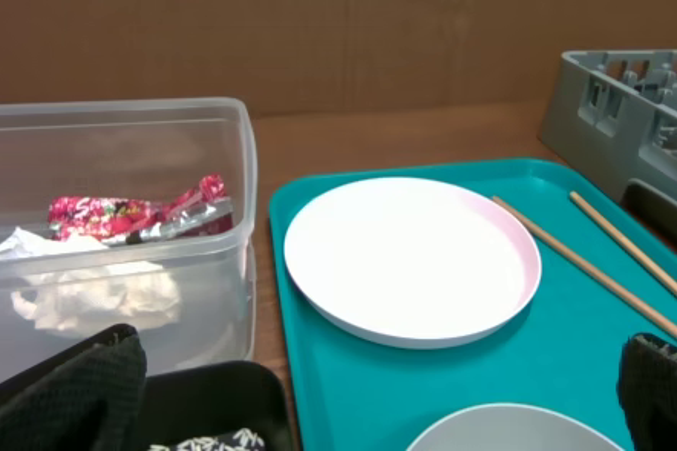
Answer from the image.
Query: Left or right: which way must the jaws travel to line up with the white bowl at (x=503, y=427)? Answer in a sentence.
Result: With respect to the fingers, the white bowl at (x=503, y=427) is located on the right.
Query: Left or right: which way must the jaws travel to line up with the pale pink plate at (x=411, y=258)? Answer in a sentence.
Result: With respect to the fingers, the pale pink plate at (x=411, y=258) is located on the right.
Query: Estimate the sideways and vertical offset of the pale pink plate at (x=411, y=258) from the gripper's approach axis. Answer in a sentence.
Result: Aligning the claw with the pale pink plate at (x=411, y=258) in the gripper's own frame takes 2.0 cm to the right and 14.9 cm down.
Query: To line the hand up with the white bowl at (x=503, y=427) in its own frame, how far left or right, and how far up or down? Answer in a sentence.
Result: The sideways and vertical offset from the gripper's axis to the white bowl at (x=503, y=427) is 5.4 cm to the right and 12.8 cm down.
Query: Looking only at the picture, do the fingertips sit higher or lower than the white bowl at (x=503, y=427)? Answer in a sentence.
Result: The fingertips are higher in the picture.
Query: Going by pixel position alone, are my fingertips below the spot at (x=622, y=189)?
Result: Yes.
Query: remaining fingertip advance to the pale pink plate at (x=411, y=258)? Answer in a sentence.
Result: Counting only the direction the gripper points, the pale pink plate at (x=411, y=258) is ahead of the jaw tips by 24.0 cm.
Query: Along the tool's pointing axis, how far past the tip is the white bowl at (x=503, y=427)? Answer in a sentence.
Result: The approach-axis offset between the TCP and the white bowl at (x=503, y=427) is 8.1 cm.
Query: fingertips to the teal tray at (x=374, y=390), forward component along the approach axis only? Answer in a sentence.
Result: The approach-axis offset between the TCP and the teal tray at (x=374, y=390) is 12.9 cm.
